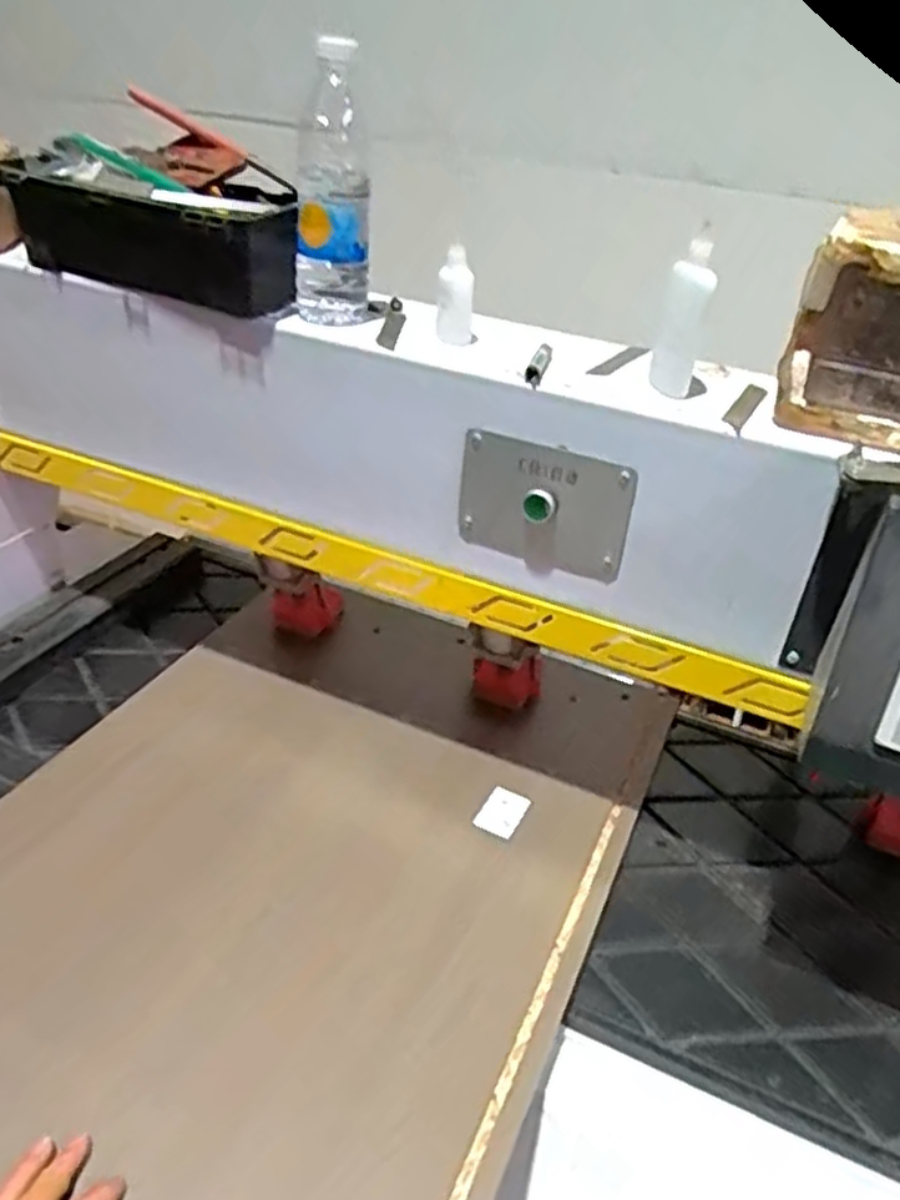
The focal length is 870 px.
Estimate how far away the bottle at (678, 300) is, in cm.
67.4
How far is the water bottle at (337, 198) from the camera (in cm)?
73.4
